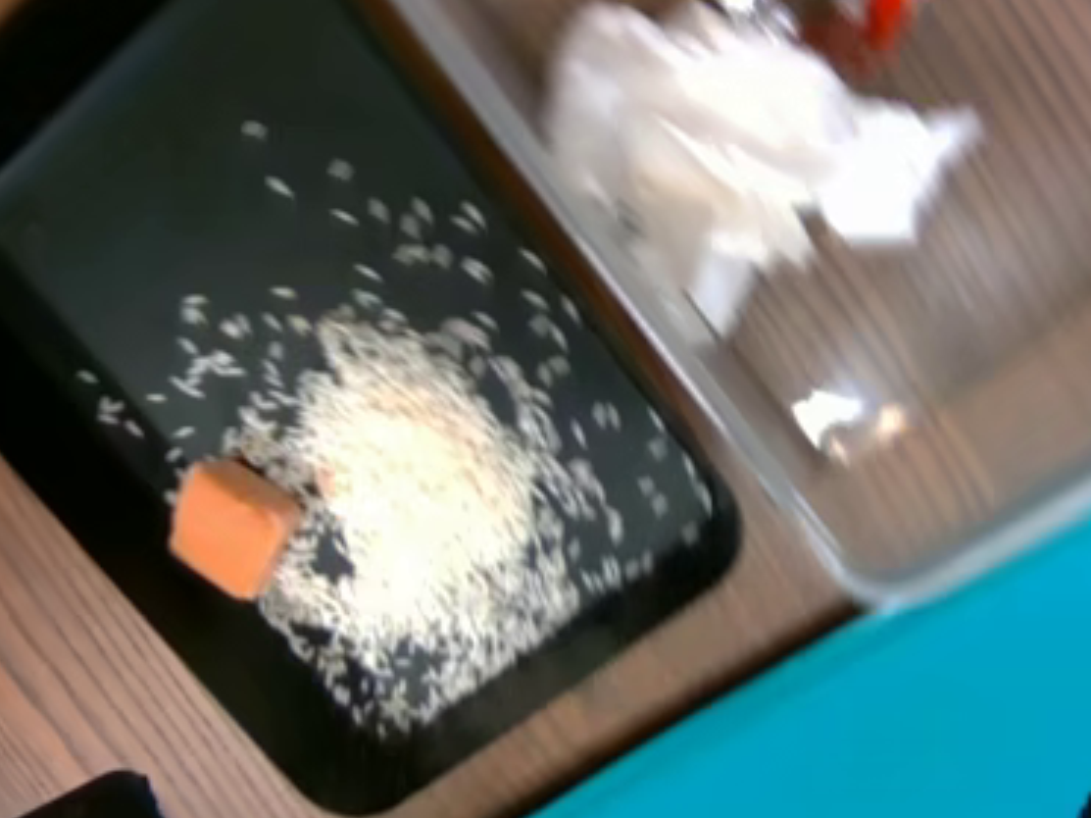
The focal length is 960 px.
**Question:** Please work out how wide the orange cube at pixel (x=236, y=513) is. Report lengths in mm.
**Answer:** 39 mm

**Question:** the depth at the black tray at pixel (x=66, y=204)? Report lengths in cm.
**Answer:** 32.9 cm

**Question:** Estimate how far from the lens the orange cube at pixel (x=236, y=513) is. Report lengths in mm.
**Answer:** 328 mm

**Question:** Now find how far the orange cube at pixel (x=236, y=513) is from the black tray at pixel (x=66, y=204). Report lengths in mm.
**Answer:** 123 mm

